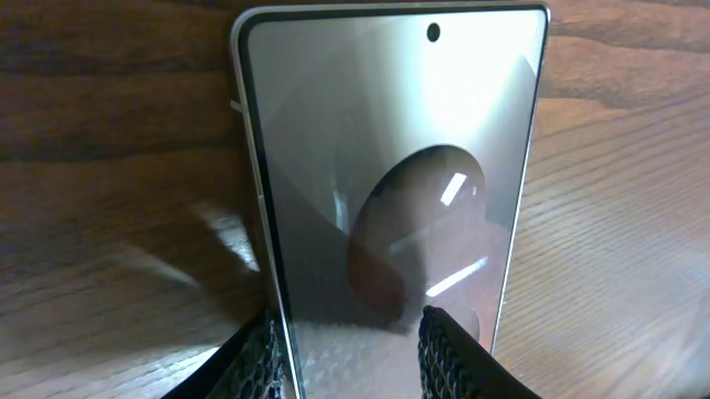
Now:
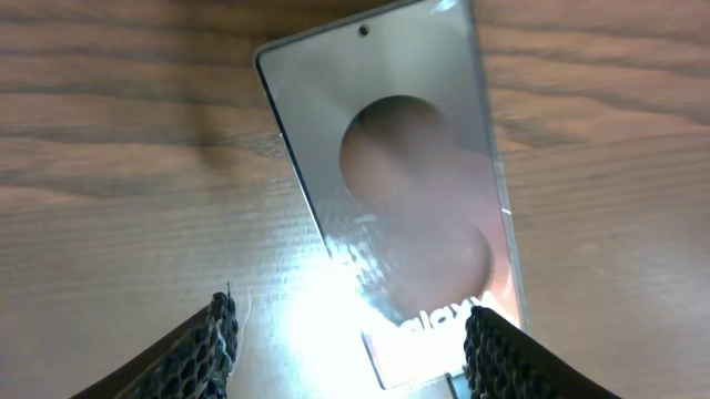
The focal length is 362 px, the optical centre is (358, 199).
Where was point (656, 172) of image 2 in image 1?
[570, 172]
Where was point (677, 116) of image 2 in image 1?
[594, 98]
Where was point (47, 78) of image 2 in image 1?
out of view
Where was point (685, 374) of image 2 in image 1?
[584, 365]
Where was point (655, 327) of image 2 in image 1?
[562, 336]
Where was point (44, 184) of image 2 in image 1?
out of view
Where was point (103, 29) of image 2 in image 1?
out of view
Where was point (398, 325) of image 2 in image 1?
out of view
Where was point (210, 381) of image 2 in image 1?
on the gripper
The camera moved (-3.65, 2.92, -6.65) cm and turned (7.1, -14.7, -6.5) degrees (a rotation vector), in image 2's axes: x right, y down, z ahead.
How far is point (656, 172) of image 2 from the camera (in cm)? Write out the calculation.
Same point in image 1: (570, 172)
Lens distortion: small
With the camera's turn undone = (570, 172) rotated by (-7.1, 14.7, 6.5) degrees = (721, 252)
Parallax in y = 252 - 172 = 80 px
Pixels from centre = 252 - 199 = 53 px
Depth = (focal length * move down - pixels from centre * move ahead) / parallax = (362 * 2.92 - 53 * (-6.65)) / 80 = (1057.04 - (-352.45)) / 80 = 1409.49 / 80 = 17.6 cm
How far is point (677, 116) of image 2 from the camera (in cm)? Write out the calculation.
Same point in image 1: (594, 98)
Lens distortion: small
With the camera's turn undone = (594, 98) rotated by (-7.1, 14.7, 6.5) degrees = (758, 165)
Parallax in x = 758 - 677 = 81 px
Pixels from centre = 758 - 358 = 400 px
Depth = (focal length * move right - pixels from centre * move ahead) / parallax = (362 * (-3.65) - 400 * (-6.65)) / 81 = (-1321.3 - (-2660)) / 81 = 1338.7 / 81 = 16.5 cm
